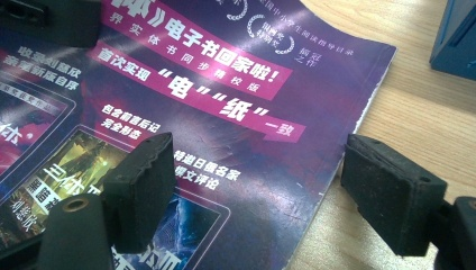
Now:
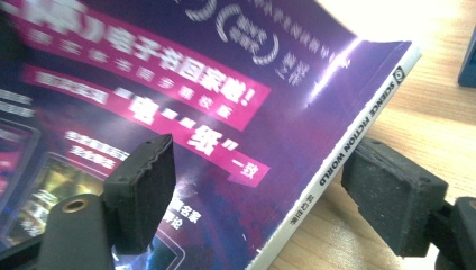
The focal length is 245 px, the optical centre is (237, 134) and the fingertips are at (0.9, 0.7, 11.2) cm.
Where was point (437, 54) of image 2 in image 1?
[411, 37]
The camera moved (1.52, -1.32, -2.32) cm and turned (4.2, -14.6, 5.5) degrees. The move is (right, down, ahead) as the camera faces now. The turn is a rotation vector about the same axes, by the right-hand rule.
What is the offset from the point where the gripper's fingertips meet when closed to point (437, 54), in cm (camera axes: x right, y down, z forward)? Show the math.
Same point in image 1: (411, 37)
Lens distortion: small
Without the rotation = (411, 37) rotated by (-4.2, 14.6, -5.5) degrees = (507, 13)
Disparity in x = 507 - 437 = 70 px
Pixels from centre = 507 - 237 = 270 px
Depth = (focal length * move right - pixels from centre * move ahead) / disparity = (245 * 1.52 - 270 * (-2.32)) / 70 = (372.4 - (-626.4)) / 70 = 998.8 / 70 = 14.3 cm
Right of the camera = (x - centre x) * depth / focal length = (437 - 237) * 14.3 / 245 = 11.7 cm
Down from the camera = (y - centre y) * depth / focal length = (54 - 134) * 14.3 / 245 = -4.7 cm
From the fingertips = (right, down, depth) - fingertips = (11.7, -4.7, 14.3) - (0.9, 0.7, 11.2) = (10.8, -5.4, 3.1) cm
If I closed now, would that point be between the fingertips? no
